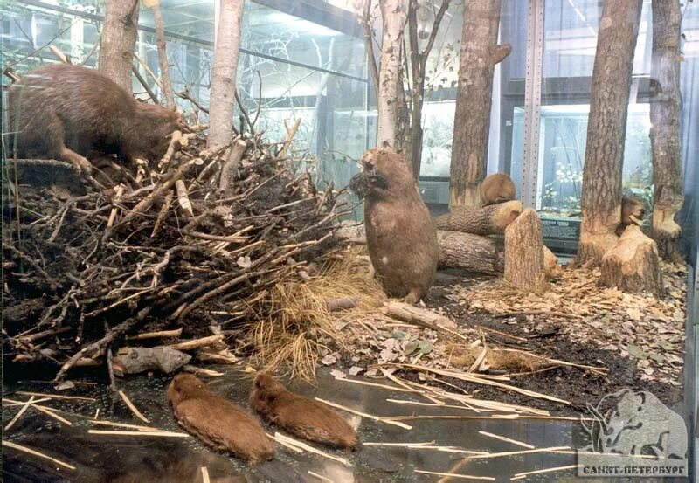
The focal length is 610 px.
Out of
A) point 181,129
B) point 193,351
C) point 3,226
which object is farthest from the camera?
point 181,129

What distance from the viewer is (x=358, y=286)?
200 inches

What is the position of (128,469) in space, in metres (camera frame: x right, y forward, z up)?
(-0.86, 2.38, -0.89)

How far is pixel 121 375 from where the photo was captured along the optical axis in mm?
3443

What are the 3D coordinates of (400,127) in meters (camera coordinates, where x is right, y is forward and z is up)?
(0.43, 5.10, 0.95)

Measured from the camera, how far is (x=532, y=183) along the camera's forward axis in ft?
15.6

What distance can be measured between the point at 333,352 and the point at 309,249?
1262 millimetres

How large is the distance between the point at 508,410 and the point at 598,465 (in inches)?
28.4

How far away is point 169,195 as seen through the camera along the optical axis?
3861 mm

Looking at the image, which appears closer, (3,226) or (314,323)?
(3,226)

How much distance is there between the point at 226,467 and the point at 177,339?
57.5 inches

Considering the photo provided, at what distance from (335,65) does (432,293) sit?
2.11m

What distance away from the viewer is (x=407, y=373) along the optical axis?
3.74 metres

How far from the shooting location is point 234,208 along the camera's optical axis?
4.48m

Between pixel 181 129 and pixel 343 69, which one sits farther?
pixel 343 69

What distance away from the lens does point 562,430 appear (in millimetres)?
2926

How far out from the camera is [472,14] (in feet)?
15.6

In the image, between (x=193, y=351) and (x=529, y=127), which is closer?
(x=193, y=351)

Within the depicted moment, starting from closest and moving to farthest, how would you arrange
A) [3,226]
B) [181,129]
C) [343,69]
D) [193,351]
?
[3,226] < [193,351] < [181,129] < [343,69]

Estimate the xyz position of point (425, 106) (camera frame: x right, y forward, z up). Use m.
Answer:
(0.62, 4.99, 1.10)

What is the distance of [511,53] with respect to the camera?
473 centimetres

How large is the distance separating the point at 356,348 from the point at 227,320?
2.86 feet

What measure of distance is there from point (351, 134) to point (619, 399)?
10.2 ft
